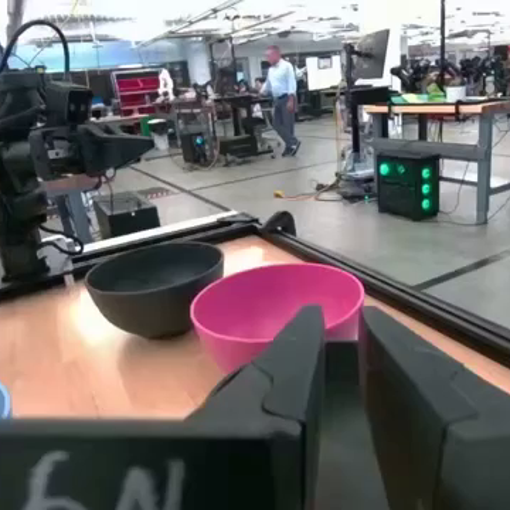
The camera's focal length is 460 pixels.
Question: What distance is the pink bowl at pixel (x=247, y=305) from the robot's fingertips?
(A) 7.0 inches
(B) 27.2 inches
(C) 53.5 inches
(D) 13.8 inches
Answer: (D)

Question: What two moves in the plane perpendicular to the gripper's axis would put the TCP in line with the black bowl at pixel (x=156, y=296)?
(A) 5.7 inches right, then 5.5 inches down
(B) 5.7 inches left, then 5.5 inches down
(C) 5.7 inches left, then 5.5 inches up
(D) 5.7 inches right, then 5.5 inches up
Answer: (B)

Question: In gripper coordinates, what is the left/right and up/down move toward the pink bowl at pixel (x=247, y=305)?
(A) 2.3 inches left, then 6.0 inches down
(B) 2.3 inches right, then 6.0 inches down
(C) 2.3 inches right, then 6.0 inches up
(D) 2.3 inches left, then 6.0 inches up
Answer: (A)

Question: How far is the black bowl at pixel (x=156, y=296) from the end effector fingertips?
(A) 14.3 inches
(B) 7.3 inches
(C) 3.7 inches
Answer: (A)

